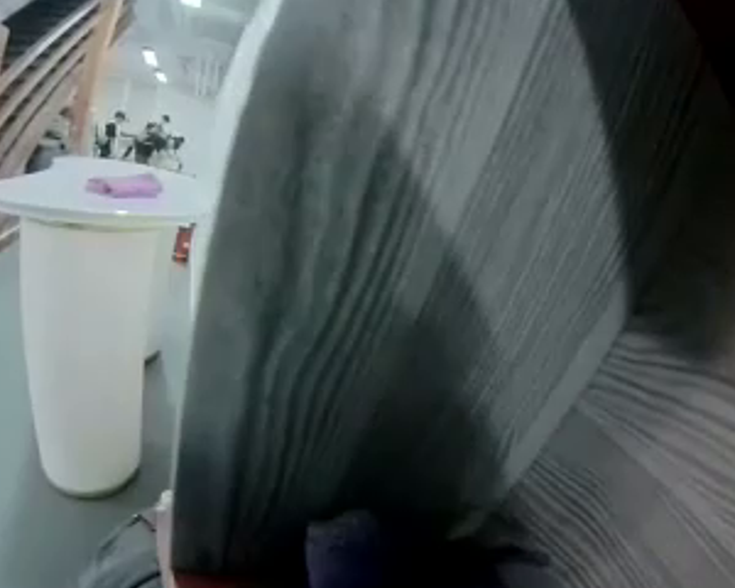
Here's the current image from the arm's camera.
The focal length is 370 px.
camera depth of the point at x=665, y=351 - 10.4 cm
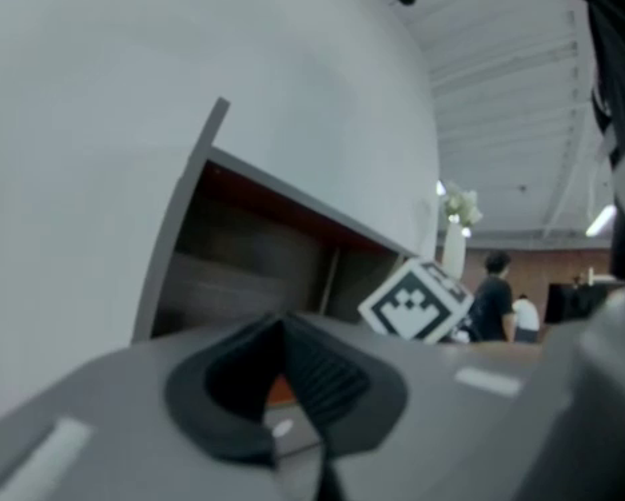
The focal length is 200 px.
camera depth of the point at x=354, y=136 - 44.6 cm
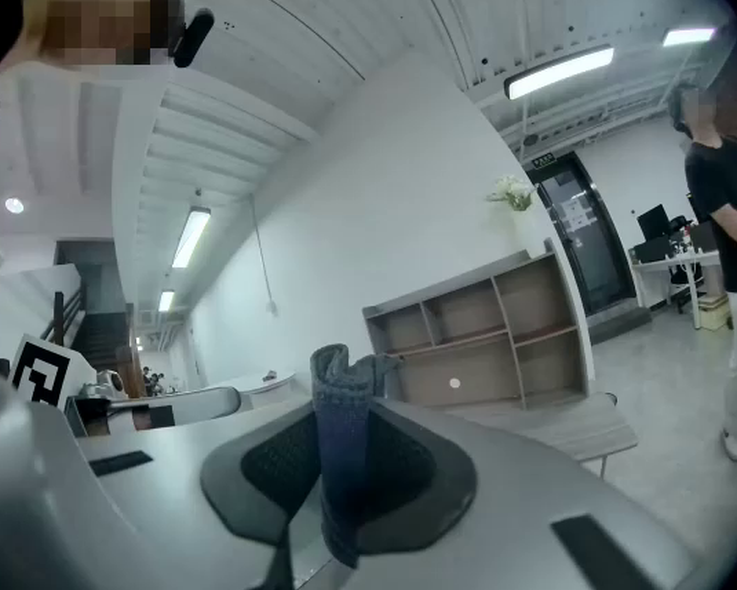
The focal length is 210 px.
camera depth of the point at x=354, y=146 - 121.0 cm
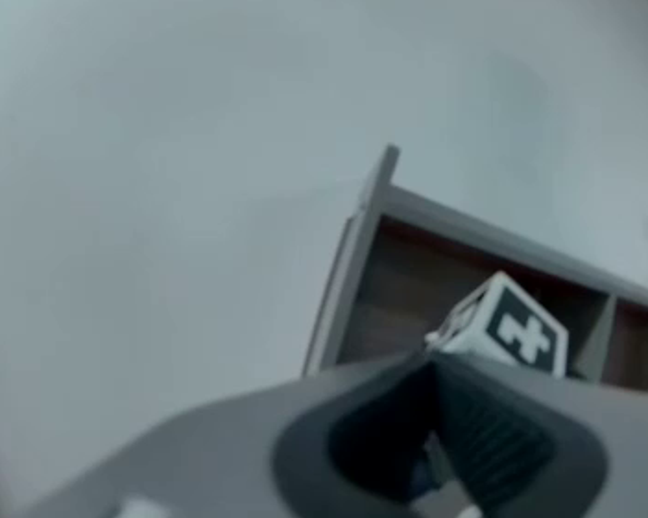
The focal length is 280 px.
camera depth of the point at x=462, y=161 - 34.9 cm
